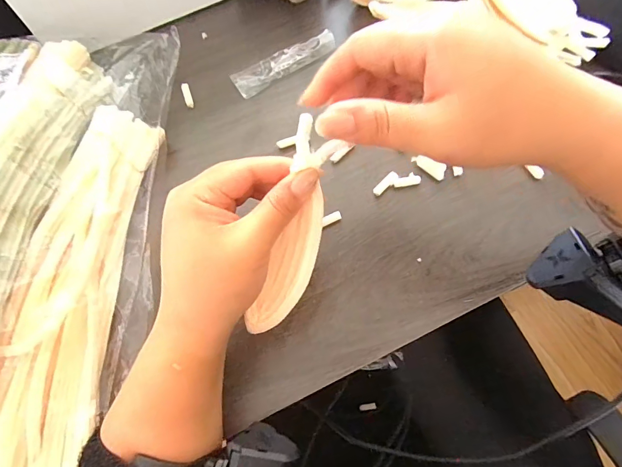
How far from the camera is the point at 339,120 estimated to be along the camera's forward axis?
0.579 feet

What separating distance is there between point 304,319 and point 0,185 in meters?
0.241

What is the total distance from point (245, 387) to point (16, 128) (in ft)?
0.855

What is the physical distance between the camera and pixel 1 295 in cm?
25.4

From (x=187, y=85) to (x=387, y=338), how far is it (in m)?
0.319

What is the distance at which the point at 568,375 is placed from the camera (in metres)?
0.486

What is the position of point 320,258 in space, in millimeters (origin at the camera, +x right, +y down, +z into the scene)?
(8, 21, 306)

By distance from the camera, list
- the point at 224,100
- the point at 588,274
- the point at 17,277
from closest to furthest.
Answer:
the point at 588,274 → the point at 17,277 → the point at 224,100

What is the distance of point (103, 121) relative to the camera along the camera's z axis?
1.041 feet

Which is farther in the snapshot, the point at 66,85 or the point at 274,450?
the point at 66,85

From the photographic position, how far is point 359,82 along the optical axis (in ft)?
0.716

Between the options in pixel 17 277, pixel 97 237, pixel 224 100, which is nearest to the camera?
pixel 17 277

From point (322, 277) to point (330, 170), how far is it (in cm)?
10.3

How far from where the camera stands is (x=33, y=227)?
27.9cm

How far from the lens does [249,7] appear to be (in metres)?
0.427

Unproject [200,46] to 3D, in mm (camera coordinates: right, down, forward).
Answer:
(-123, -208, 407)

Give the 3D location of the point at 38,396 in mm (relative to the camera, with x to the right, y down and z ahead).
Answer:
(-191, 114, 256)

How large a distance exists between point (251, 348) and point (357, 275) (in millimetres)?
102

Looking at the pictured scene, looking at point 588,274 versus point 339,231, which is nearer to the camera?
point 588,274

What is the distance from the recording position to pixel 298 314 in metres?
0.291

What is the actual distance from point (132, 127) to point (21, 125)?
7.9cm

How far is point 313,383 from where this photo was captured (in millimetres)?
269

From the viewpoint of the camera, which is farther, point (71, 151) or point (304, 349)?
point (71, 151)
